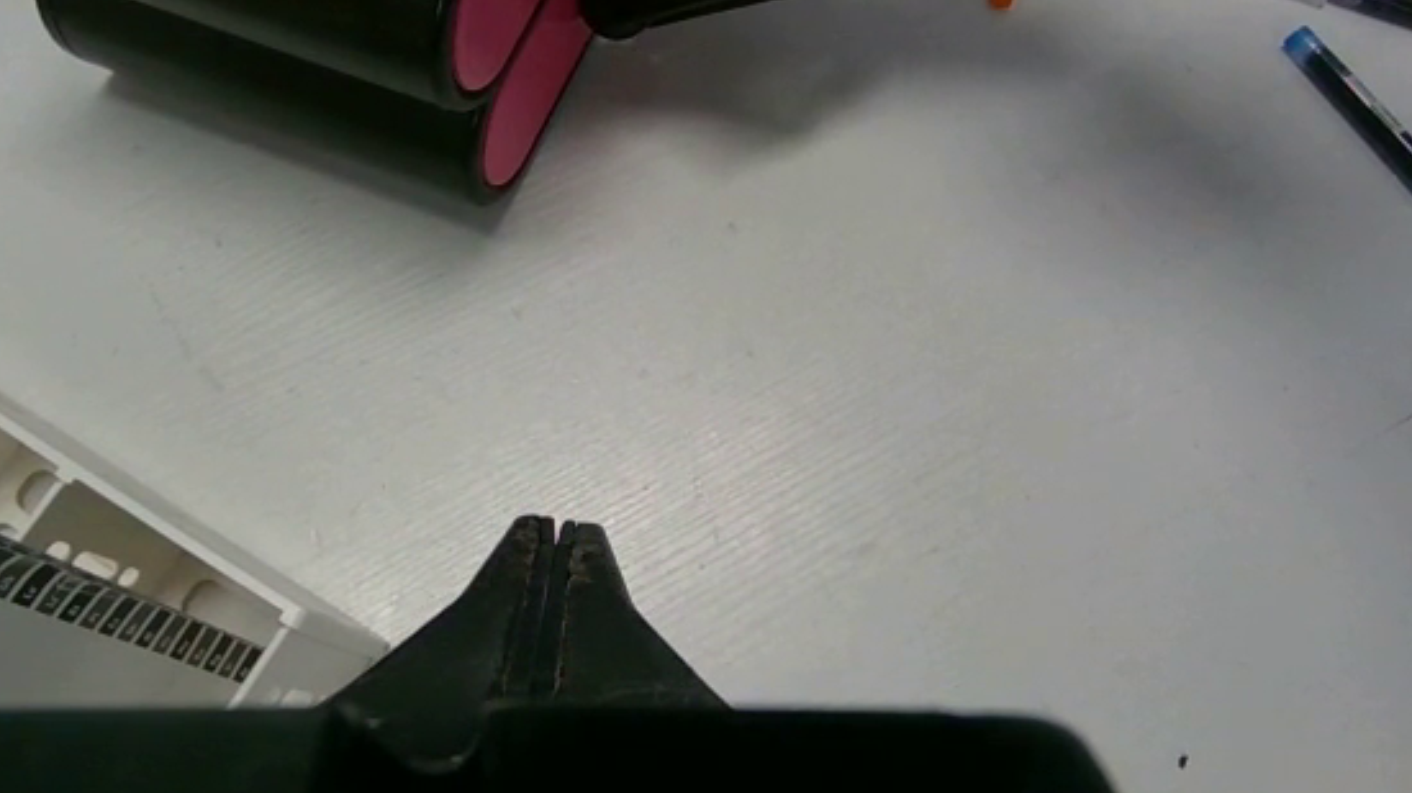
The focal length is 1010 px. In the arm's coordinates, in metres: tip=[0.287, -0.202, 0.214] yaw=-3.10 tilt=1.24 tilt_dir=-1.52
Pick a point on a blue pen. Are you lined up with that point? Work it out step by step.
Blue pen: pixel (1343, 88)
Where the gripper would land if lowered straight down: (599, 690)
Error right in the picture ≈ 0.294 m
Error up in the picture ≈ 0.228 m
Picture right, in the arm's axes = (cos(yaw), sin(yaw)) = (cos(-3.10), sin(-3.10)) = (-0.999, -0.042)
Picture up, in the arm's axes = (-sin(yaw), cos(yaw)) = (0.042, -0.999)
Move = error right * picture right + error up * picture up = 0.294 * (-0.999, -0.042) + 0.228 * (0.042, -0.999) = (-0.284, -0.240) m
Target = tip + move = (0.287, -0.202) + (-0.284, -0.240) = (0.003, -0.442) m
Distance to move = sqrt((-0.284)^2 + (-0.240)^2) = 0.372 m
Lined up (within 0.02 m)? 0.372 >= 0.02, so no
